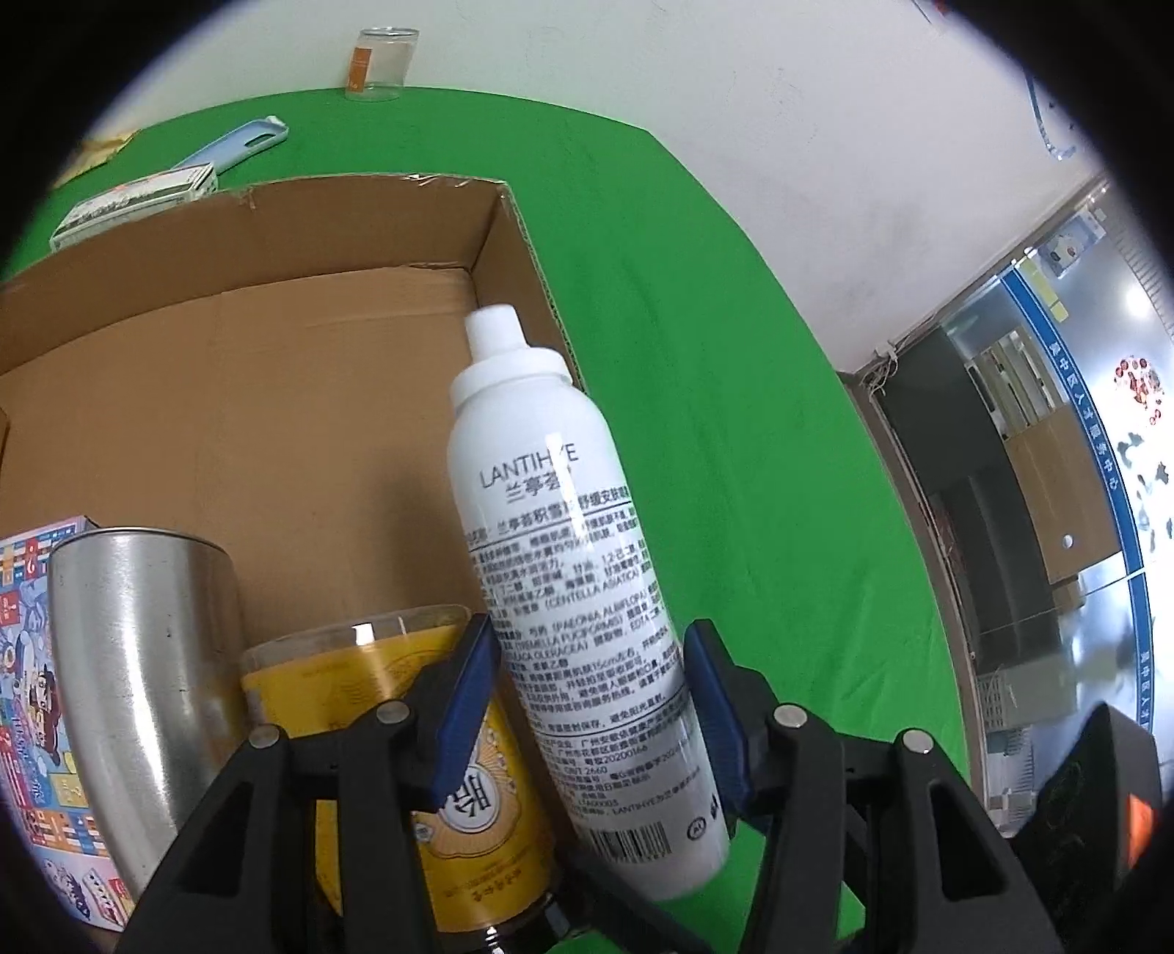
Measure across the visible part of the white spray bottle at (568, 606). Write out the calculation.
Real size ~ 4.0 cm
Edge pixels: (495, 631), (656, 577)
Apparent size = sqrt((656 - 495)**2 + (631 - 577)**2) = 170 px
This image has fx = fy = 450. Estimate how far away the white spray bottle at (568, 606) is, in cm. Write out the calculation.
Distance from the camera = focal length * real size / apparent size = 450 * 4.0 / 170 = 10.6 cm
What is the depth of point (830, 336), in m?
1.510
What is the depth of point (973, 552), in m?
1.546
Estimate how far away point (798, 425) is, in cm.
36.0
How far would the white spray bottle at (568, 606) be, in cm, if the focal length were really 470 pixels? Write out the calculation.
Distance from the camera = focal length * real size / apparent size = 470 * 4.0 / 170 = 11.1 cm
